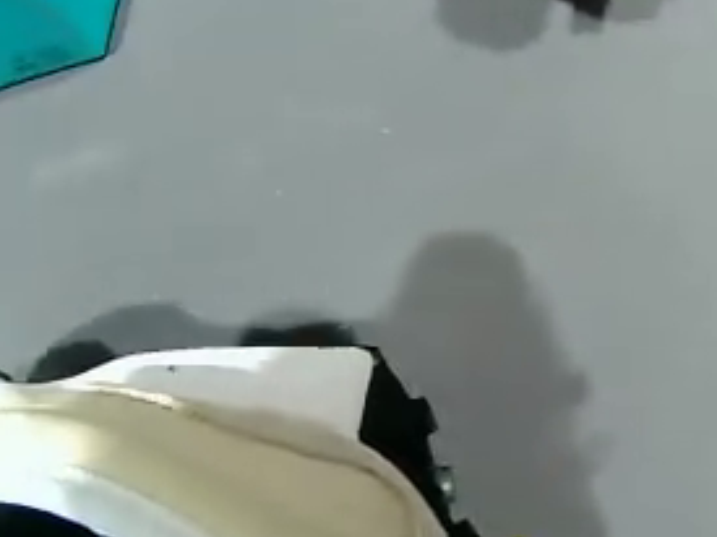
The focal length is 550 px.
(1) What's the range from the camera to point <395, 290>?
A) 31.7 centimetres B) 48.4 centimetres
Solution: A) 31.7 centimetres
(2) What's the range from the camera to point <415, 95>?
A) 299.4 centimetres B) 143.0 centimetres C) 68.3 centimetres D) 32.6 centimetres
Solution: D) 32.6 centimetres
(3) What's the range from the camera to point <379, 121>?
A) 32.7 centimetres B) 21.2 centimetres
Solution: A) 32.7 centimetres
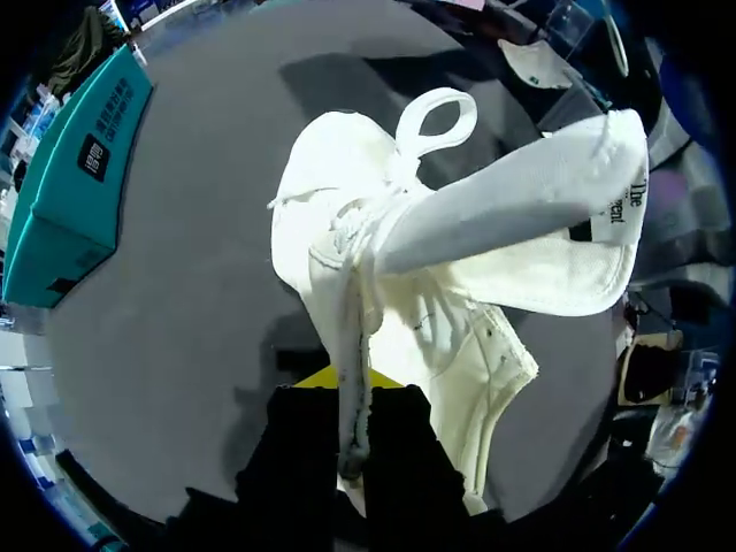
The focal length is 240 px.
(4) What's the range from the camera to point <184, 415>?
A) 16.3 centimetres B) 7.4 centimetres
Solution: A) 16.3 centimetres
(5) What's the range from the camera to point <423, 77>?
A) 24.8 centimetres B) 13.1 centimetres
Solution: A) 24.8 centimetres
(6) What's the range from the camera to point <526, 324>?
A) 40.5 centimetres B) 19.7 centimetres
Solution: B) 19.7 centimetres
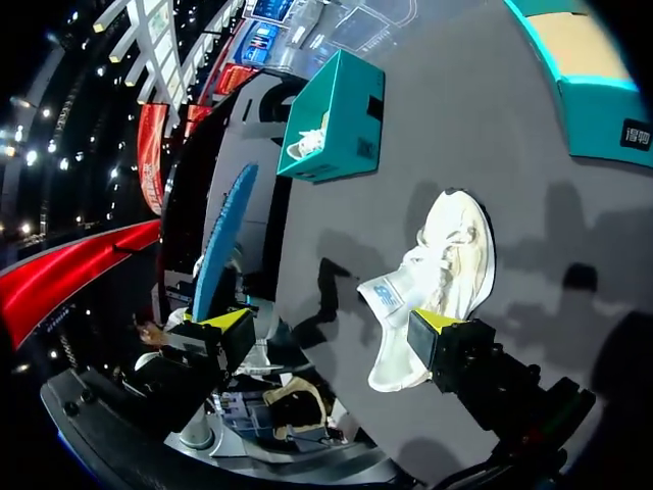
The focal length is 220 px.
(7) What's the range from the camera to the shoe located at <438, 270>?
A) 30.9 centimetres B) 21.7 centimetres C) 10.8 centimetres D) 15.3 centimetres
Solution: B) 21.7 centimetres
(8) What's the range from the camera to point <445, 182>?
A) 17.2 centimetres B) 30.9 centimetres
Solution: B) 30.9 centimetres
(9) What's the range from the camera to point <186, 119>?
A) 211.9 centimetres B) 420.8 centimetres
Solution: B) 420.8 centimetres
